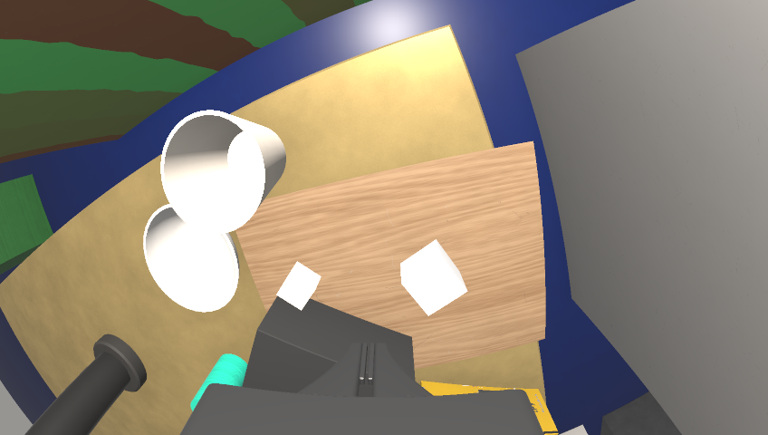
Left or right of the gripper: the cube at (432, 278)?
Right, that's it.
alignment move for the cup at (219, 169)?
Move 0.128 m left and 0.070 m up.
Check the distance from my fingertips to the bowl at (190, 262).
I estimate 0.227 m.
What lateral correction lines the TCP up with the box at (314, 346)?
Roughly 0.047 m left for the box at (314, 346).
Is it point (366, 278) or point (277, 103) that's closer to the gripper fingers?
That would be point (366, 278).
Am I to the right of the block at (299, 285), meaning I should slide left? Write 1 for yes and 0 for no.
1
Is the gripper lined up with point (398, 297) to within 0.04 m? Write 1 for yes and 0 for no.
0
